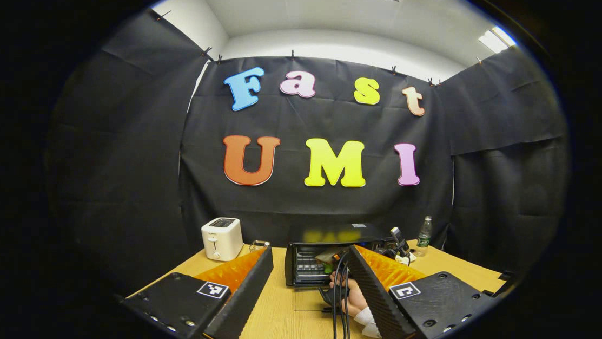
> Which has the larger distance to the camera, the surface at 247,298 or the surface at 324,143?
The surface at 324,143.
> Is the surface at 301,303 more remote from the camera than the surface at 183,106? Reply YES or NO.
NO.
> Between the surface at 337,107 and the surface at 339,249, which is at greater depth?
The surface at 337,107.
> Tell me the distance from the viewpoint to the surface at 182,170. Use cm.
77.2 cm.
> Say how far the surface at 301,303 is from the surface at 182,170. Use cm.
86.9 cm.
